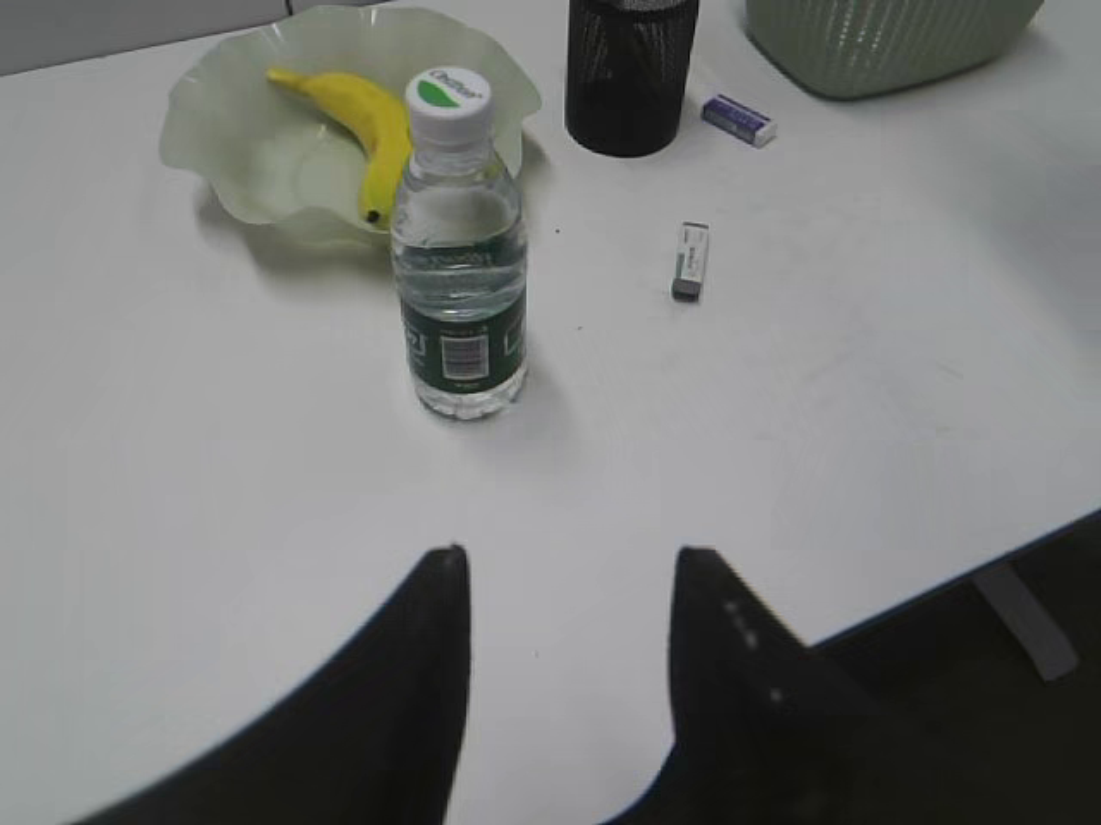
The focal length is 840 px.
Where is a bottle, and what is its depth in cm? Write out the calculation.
Position in the image: (456, 258)
Edges: (391, 243), (527, 243)
Size in the image = 527 - 391 = 136 px
Physical size ≈ 5.5 cm
Depth = focal length · physical size / size in the image = 840 · 5.5 / 136 = 34.0 cm
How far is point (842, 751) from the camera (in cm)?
7.1
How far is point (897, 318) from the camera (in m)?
0.471
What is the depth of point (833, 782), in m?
0.066
